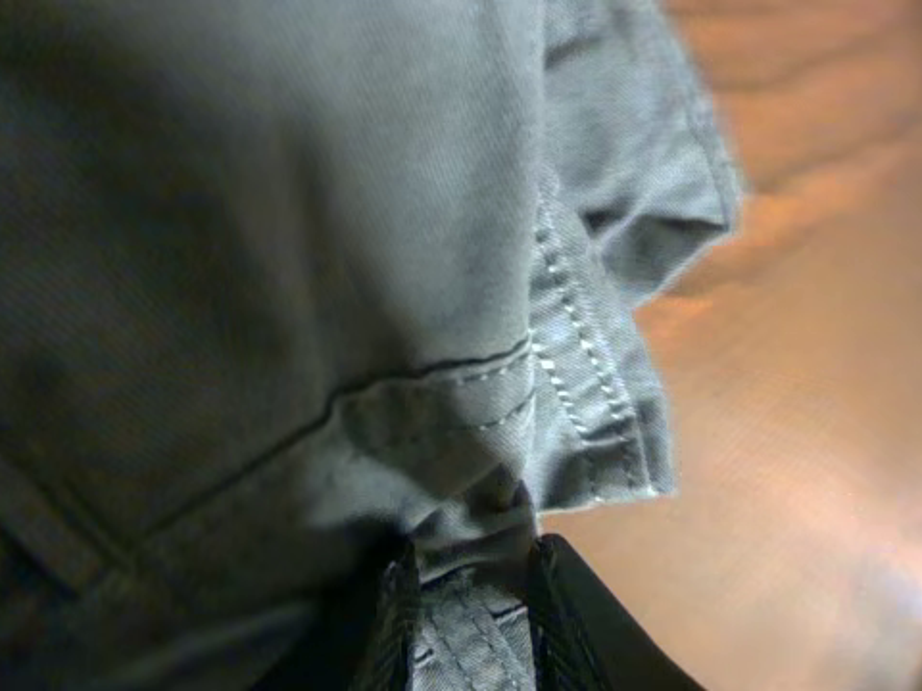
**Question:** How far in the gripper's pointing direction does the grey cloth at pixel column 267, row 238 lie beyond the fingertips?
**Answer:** Approximately 0.008 m

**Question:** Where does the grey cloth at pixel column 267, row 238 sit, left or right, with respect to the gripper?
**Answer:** Left

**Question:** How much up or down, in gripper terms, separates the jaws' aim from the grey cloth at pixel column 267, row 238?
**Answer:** Up by 0.049 m

